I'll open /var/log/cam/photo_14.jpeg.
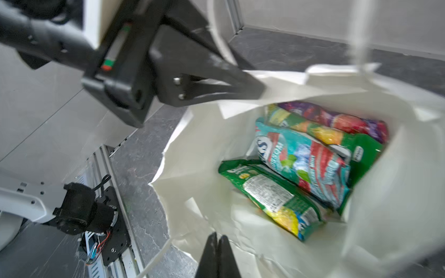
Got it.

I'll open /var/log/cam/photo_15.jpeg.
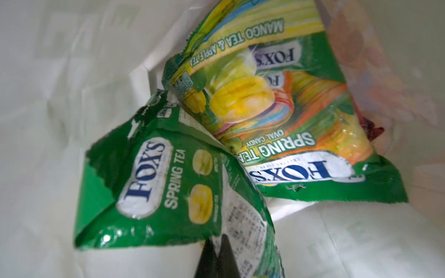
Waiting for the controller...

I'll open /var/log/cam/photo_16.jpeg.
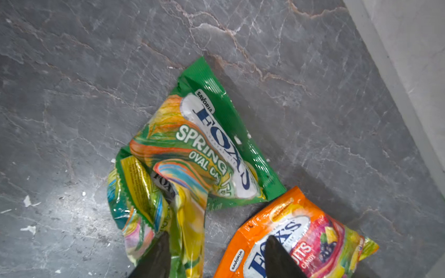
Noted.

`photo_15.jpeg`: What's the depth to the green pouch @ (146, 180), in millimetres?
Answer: About 74 millimetres
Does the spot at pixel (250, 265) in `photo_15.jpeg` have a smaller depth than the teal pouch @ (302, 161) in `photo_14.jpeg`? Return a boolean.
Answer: True
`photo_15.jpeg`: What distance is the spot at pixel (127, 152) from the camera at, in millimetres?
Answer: About 83 millimetres
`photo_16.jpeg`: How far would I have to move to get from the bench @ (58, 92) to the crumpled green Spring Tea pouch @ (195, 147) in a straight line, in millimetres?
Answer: About 118 millimetres
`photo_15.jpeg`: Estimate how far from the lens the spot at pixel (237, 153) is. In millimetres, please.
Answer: About 152 millimetres
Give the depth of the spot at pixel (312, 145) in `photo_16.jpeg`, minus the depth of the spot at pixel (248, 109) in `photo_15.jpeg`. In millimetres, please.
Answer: 80 millimetres
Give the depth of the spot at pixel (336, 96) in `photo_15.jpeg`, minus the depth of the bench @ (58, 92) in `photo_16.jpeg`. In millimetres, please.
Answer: -32 millimetres
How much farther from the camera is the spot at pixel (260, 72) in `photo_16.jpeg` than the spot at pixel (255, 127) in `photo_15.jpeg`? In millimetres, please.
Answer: 42 millimetres
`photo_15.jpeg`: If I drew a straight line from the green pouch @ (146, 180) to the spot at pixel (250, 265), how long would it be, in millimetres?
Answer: About 65 millimetres
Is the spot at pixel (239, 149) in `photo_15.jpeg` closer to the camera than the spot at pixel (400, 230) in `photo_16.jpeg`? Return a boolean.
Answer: True
